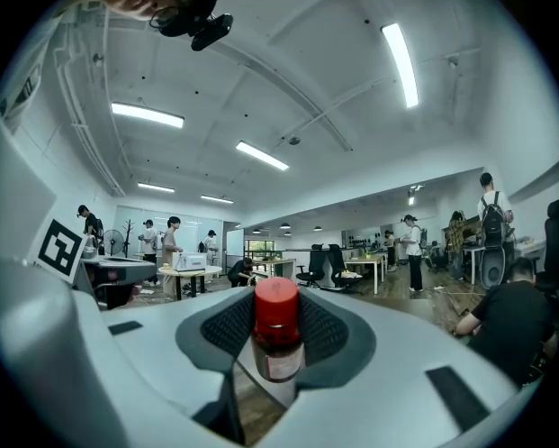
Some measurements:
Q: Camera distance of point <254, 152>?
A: Looks like 231 centimeters.
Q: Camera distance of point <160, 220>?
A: Looks like 413 centimeters.
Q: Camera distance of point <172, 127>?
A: Looks like 221 centimeters.
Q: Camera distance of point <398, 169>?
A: Looks like 212 centimeters.
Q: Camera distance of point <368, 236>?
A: Looks like 516 centimeters.
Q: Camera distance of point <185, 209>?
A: Looks like 483 centimeters.
